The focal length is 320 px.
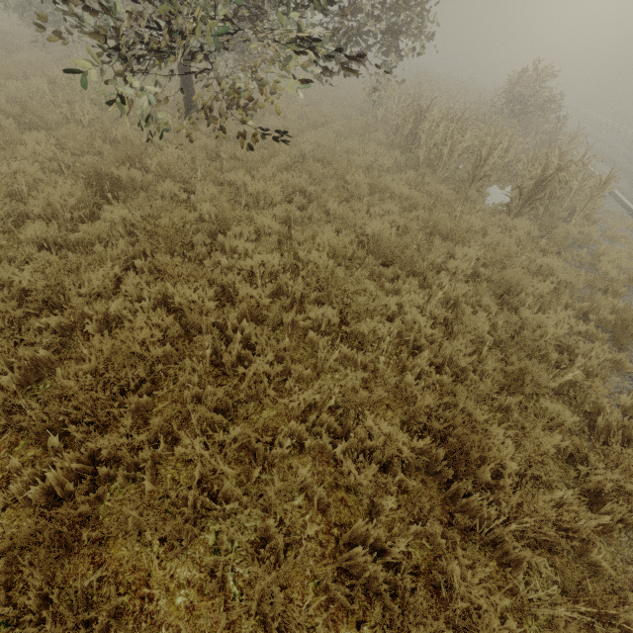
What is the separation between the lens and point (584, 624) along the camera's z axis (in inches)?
103

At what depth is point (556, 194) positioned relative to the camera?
838 cm

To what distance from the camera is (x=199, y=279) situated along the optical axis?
4.30m

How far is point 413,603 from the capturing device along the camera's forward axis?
8.04 feet

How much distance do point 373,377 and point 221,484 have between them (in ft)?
7.17

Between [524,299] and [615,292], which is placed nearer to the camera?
[524,299]

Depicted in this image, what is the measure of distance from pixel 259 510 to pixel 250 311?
2401 millimetres

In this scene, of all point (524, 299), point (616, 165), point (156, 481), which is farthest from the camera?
point (616, 165)

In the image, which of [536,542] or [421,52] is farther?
[421,52]

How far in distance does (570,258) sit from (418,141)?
6.06 meters

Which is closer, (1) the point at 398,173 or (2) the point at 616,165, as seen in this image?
(1) the point at 398,173

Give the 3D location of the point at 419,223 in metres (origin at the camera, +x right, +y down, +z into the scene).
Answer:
(2.28, -2.06, 6.99)

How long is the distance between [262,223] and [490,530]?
520 centimetres

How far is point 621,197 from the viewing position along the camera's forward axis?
1230 cm

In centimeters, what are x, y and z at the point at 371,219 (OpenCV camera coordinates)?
(120, -212, 690)

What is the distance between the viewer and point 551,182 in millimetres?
7848

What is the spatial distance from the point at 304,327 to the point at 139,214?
336 cm

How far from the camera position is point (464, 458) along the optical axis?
3.23 m

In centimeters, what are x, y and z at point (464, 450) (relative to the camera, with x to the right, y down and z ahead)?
(140, 127, 301)

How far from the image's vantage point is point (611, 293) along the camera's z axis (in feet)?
19.3

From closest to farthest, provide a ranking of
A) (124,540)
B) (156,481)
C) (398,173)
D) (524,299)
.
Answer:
(124,540) < (156,481) < (524,299) < (398,173)

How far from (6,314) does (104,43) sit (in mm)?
4316

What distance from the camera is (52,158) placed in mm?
6770
